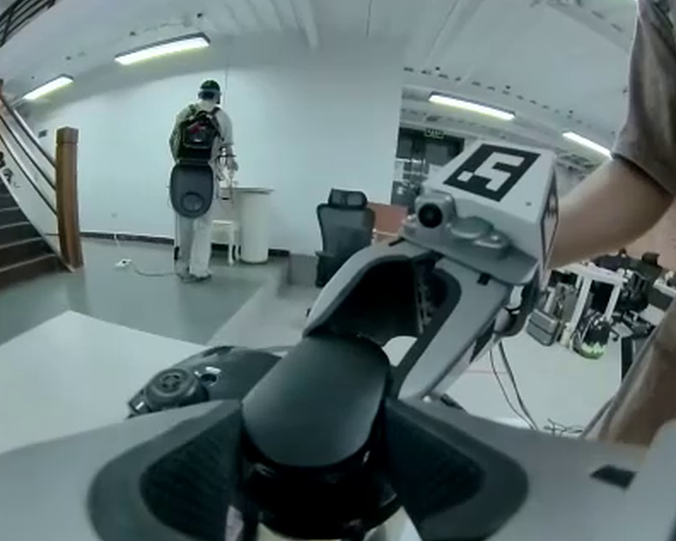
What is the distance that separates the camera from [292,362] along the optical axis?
0.410 feet

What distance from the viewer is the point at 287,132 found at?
2.59 m

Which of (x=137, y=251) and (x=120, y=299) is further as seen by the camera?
(x=137, y=251)

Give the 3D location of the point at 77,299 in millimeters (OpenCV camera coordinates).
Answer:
(-1778, 196, 1250)

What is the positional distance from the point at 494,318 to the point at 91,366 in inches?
16.58

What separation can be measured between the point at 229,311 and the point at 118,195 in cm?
290.5

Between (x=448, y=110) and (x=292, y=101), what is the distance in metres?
2.63

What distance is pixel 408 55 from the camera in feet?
8.44

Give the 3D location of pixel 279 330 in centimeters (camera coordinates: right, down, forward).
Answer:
(-44.3, 45.6, 188.2)

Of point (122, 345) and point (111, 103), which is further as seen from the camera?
point (111, 103)

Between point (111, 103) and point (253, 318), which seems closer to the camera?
point (253, 318)

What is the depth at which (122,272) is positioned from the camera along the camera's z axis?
1.82m

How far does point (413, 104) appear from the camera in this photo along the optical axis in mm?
3624

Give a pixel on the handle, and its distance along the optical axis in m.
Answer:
[318, 398], 0.104 m

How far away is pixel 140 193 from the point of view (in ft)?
8.96

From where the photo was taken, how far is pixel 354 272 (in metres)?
0.18

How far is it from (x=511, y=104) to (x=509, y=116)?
1.687ft

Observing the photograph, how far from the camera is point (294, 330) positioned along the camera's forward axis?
1919 mm
